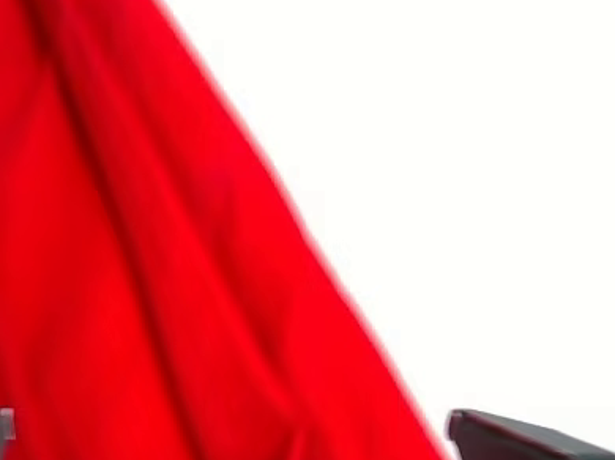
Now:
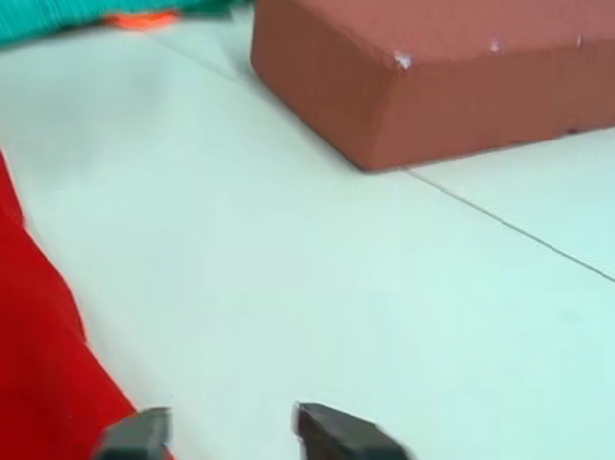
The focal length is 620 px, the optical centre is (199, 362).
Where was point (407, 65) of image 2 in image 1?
out of view
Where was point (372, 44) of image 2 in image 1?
out of view
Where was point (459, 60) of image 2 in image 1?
out of view
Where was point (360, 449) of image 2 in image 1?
on the gripper
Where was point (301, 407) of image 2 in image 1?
on the gripper
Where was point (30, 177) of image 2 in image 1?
out of view
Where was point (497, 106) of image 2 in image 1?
out of view
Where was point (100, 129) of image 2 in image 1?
out of view
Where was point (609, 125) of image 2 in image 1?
out of view
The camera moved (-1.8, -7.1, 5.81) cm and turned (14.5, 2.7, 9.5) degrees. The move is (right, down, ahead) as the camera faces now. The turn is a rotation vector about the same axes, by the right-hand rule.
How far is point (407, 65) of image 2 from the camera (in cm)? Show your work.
Same point in image 1: out of view, so can't triangulate
Depth ≈ 25.5 cm
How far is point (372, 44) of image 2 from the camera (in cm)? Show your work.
Same point in image 1: out of view, so can't triangulate
Depth ≈ 26.2 cm
